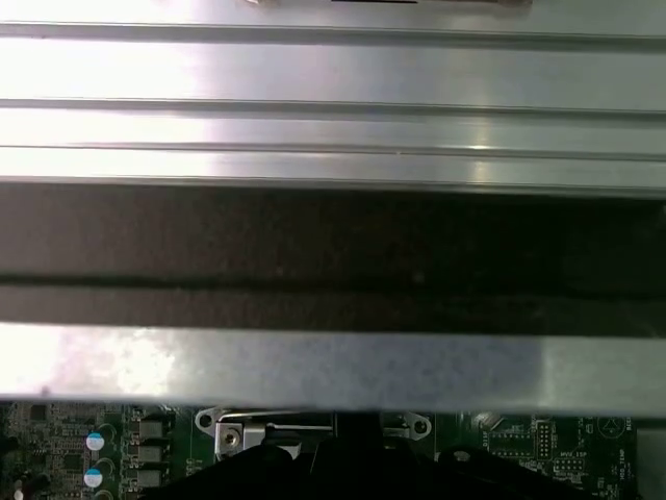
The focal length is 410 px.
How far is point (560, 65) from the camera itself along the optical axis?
21.5 centimetres

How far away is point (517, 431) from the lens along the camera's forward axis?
0.180 metres

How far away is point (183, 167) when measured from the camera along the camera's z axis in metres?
0.217

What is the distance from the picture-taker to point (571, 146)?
0.217m

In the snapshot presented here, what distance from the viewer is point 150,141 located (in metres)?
0.217

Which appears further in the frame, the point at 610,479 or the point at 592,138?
the point at 592,138

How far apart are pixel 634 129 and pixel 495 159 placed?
0.250ft

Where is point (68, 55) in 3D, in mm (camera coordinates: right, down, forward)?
(-138, -104, 214)

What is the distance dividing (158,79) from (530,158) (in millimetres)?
200

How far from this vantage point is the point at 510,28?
0.697 feet

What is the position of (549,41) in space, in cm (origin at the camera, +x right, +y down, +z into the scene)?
(11.5, -11.2, 21.5)

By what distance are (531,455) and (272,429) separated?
0.114m

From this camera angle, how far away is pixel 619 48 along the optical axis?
21.4cm

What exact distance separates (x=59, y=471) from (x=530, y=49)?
304 millimetres

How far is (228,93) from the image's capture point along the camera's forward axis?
21.5 centimetres

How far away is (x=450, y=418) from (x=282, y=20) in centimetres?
21.0

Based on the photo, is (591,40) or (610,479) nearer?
(610,479)

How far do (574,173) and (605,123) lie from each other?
3.2 cm

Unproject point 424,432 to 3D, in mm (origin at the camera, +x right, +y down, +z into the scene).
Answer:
(41, 78, 180)

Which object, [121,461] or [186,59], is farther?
[186,59]

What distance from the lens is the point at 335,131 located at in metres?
0.218
